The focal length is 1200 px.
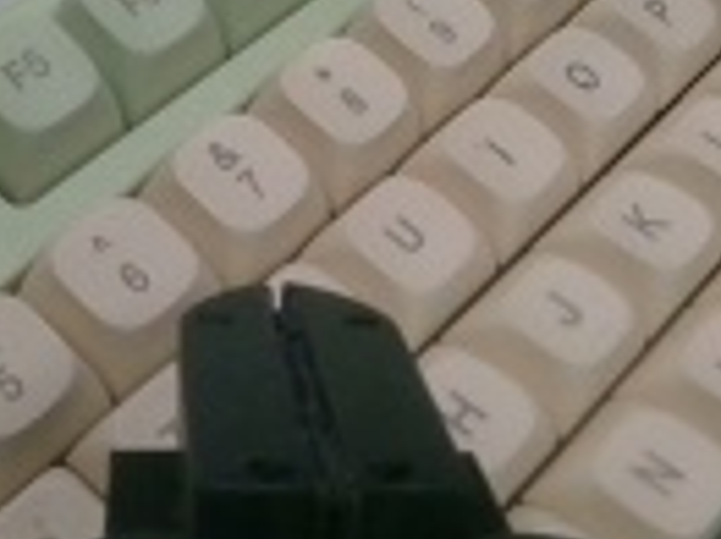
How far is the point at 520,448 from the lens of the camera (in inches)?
5.20

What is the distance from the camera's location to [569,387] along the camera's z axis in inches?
5.45

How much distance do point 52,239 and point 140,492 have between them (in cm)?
6.2

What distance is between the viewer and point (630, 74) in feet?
0.552

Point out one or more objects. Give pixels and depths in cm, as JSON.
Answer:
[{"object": "keys", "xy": [410, 239], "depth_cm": 14.5}]

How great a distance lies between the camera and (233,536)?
7.3 centimetres

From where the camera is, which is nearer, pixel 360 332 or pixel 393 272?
pixel 360 332

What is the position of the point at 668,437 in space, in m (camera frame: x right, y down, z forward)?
(0.033, 0.018, 0.137)

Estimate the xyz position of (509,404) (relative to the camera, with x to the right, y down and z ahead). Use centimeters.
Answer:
(1.6, 1.5, 13.4)

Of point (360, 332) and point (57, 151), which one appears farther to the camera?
point (57, 151)

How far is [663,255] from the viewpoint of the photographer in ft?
0.496

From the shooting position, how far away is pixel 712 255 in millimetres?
157

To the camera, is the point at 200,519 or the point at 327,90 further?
the point at 327,90

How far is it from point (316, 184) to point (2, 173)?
3.8 centimetres

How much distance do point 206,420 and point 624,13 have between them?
115 mm

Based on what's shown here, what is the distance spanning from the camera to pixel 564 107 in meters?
0.163

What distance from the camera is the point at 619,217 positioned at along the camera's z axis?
0.154m

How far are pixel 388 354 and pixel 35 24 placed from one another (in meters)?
0.078
